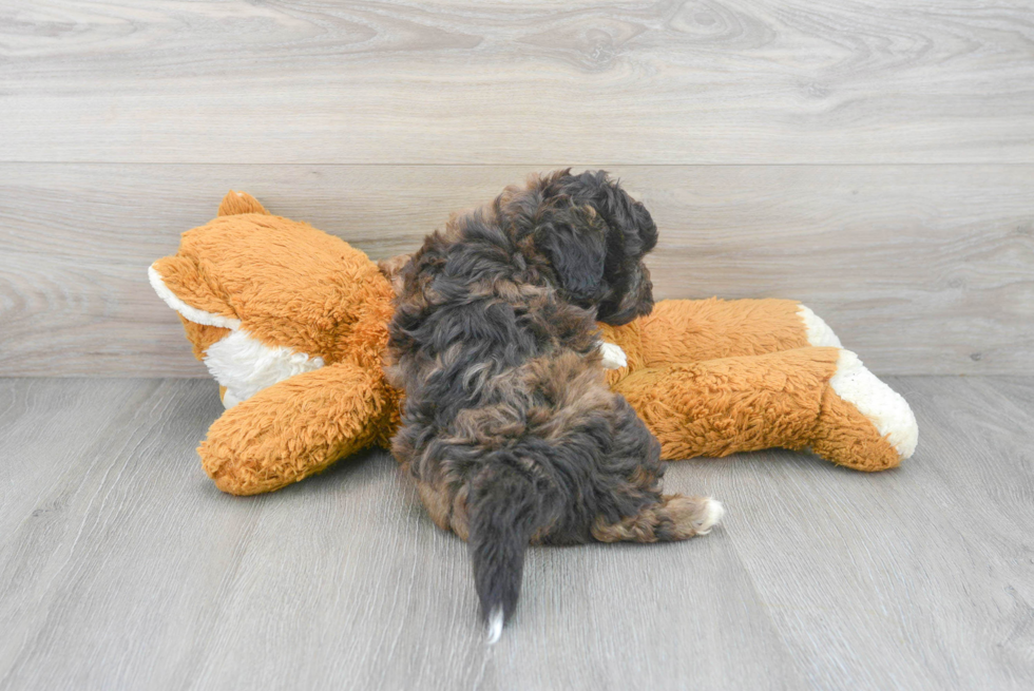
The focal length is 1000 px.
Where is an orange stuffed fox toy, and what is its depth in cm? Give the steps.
Pixel: (344, 403)
Endpoints: (186, 329), (908, 408)
Size in the image = sqrt((908 - 186)^2 + (408 - 329)^2) = 726 px
Actual size: about 50.0 cm
Distance from the camera = focal length * actual size / size in the image = 1000 * 50.0 / 726 = 68.9 cm
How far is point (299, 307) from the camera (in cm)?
68.6
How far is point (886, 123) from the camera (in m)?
0.792
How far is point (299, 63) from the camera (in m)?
0.765
